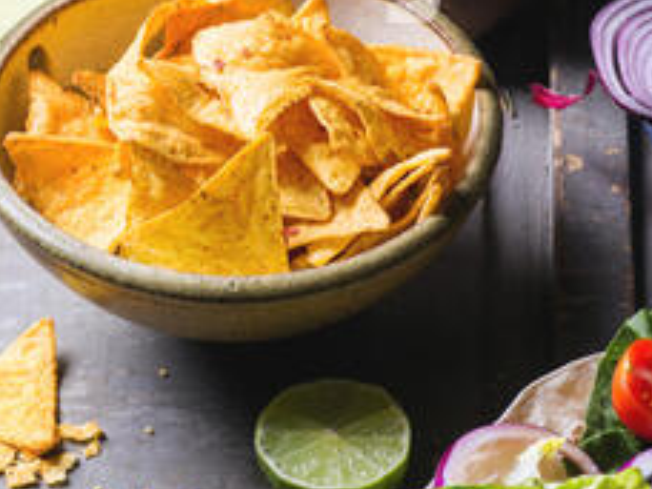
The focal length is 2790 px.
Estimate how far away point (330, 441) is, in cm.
86.5
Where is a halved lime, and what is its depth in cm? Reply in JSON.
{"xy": [333, 447], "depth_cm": 86.2}
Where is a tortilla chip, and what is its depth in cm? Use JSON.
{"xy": [221, 224], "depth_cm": 86.2}
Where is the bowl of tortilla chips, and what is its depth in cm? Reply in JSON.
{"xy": [235, 141], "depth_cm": 90.1}
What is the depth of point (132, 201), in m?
0.877
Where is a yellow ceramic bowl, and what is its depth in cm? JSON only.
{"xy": [173, 293], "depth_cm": 84.6}
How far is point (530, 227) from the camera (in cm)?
97.0
